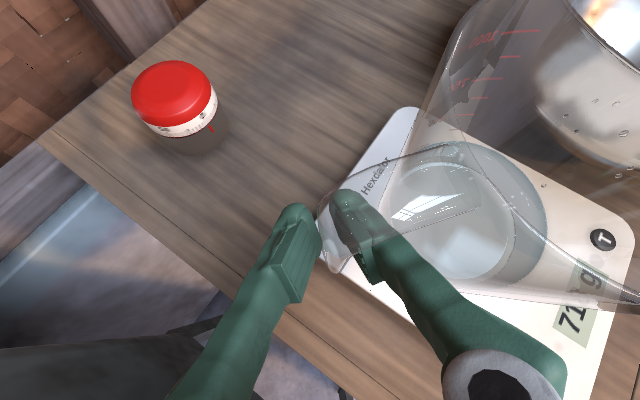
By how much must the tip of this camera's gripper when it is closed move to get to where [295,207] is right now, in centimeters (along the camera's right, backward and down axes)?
(-1.4, 1.2, -0.7)

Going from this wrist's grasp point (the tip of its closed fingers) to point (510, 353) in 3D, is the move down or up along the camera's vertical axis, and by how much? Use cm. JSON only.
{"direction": "down", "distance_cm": 2.0}

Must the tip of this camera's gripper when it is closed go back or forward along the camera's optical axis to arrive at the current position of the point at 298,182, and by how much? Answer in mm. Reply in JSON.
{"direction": "forward", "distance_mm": 110}

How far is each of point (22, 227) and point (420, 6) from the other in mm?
543

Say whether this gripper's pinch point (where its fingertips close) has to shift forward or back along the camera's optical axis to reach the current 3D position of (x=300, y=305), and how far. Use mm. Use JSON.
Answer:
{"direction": "forward", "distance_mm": 75}

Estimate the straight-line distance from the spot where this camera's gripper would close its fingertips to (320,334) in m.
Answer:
0.115

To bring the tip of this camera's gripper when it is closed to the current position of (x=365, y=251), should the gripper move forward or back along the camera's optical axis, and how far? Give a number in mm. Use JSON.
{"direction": "back", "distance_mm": 40}

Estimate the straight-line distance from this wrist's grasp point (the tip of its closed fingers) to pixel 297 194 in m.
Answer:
0.110

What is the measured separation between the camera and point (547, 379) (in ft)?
0.160

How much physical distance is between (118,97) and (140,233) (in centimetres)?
26.5

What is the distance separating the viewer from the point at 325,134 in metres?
0.263

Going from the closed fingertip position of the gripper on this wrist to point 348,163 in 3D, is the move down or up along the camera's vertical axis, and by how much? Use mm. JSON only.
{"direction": "up", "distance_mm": 45}

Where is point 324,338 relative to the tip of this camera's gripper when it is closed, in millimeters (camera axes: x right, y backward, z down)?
(1, -68, 95)

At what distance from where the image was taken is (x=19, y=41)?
0.274 m

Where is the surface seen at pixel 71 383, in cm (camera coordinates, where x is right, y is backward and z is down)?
(-19.7, -21.1, 14.5)

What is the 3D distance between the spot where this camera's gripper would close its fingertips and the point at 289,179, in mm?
119

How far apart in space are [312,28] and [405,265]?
32.0 centimetres

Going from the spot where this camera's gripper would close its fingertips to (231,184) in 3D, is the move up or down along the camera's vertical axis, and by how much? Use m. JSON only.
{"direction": "up", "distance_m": 0.025}

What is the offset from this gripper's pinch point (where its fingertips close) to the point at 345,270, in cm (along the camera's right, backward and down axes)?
(1.7, -6.7, 4.3)

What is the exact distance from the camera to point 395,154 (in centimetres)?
23.6
